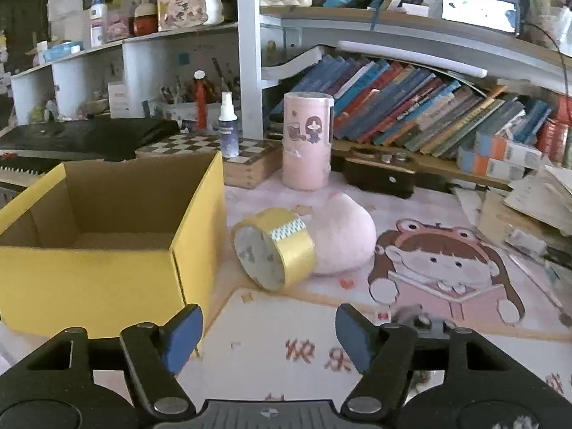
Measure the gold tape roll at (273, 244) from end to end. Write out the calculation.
True span ~ 8.0 cm
Opposite edges: (258, 213), (291, 284)
Apparent span = sqrt((291 - 258)**2 + (284 - 213)**2) = 78 px
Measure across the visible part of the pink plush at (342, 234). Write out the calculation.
True span ~ 8.9 cm
Opposite edges: (336, 194), (348, 270)
Apparent span = sqrt((348 - 336)**2 + (270 - 194)**2) = 77 px
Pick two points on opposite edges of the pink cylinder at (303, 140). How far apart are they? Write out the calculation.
True span ~ 8.3 cm
Opposite edges: (283, 140), (331, 142)
Apparent span = sqrt((331 - 283)**2 + (142 - 140)**2) = 48 px
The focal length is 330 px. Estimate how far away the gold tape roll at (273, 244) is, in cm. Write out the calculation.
Distance from the camera = focal length * true span / apparent span = 330 * 8.0 / 78 = 33.8 cm
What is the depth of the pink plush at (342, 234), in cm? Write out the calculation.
Distance from the camera = focal length * true span / apparent span = 330 * 8.9 / 77 = 38.1 cm
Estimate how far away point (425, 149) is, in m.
0.651
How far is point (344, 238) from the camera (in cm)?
34.8
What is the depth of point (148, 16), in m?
0.696
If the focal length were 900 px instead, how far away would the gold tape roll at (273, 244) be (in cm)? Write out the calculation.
Distance from the camera = focal length * true span / apparent span = 900 * 8.0 / 78 = 92.3 cm
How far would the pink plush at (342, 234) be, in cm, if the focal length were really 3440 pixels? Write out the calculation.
Distance from the camera = focal length * true span / apparent span = 3440 * 8.9 / 77 = 397.6 cm
